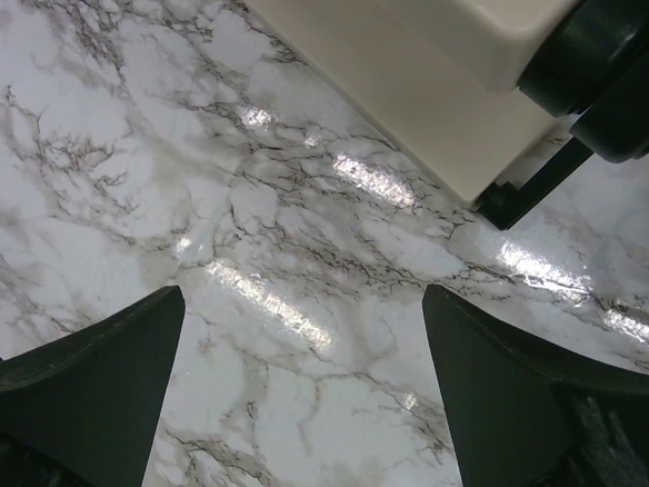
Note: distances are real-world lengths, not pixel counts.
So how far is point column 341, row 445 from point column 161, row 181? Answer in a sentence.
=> The straight-line distance between point column 341, row 445 and point column 161, row 181 is 25.1 centimeters.
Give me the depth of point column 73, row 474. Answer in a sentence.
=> The camera is separated from point column 73, row 474 by 8.2 centimeters.
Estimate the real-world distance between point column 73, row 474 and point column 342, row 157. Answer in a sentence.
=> The distance of point column 73, row 474 from point column 342, row 157 is about 26.8 centimeters.
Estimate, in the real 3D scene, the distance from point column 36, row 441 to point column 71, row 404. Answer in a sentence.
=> The distance separating point column 36, row 441 and point column 71, row 404 is roughly 1.1 centimeters.
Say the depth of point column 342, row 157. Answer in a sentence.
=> Seen from the camera, point column 342, row 157 lies at a depth of 32.0 centimeters.
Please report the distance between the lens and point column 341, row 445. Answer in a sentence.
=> The distance from the camera to point column 341, row 445 is 31.3 centimeters.
